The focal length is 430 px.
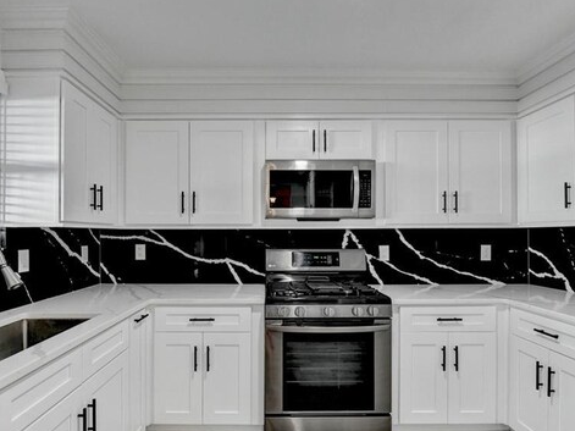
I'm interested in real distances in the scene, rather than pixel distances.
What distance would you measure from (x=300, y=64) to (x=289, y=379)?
6.56 ft

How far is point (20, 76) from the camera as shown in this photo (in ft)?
6.97

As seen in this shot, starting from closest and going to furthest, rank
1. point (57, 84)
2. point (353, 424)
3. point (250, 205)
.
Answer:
point (57, 84), point (353, 424), point (250, 205)

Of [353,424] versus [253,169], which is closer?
[353,424]

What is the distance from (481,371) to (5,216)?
9.34 feet

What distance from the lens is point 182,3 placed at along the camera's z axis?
210 cm

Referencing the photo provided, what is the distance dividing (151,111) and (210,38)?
0.77m

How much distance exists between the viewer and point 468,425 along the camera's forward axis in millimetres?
2761

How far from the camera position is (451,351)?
2.70 meters

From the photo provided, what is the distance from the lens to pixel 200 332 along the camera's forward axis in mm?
2613

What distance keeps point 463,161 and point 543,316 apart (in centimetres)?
118

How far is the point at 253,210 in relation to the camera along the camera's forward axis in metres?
3.03

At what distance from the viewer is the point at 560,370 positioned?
2.25 meters

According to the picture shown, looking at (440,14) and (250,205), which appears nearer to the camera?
(440,14)

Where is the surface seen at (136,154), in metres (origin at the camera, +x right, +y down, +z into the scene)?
(-1.07, -0.43, 3.00)

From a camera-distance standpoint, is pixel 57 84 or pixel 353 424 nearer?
pixel 57 84

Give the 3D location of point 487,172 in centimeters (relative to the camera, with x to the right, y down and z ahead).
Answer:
(140, -30, 313)

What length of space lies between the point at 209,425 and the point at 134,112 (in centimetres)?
213

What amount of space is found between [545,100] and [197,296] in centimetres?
251

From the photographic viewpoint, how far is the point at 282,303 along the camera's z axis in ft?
8.51

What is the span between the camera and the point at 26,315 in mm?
1975

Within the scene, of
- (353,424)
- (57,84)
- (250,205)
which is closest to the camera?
(57,84)

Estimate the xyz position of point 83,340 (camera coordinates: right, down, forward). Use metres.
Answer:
(-0.82, 0.50, 1.69)
